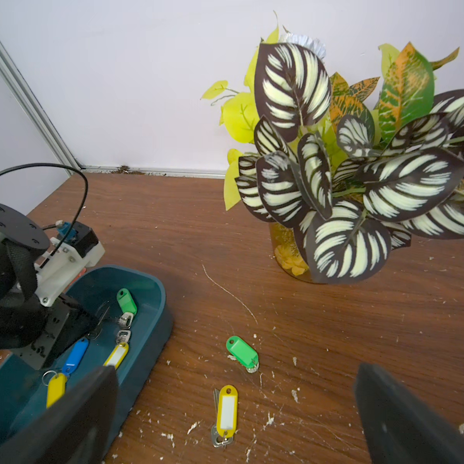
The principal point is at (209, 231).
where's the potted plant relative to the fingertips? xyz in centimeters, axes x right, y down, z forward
9.6, -9.0, 10.2
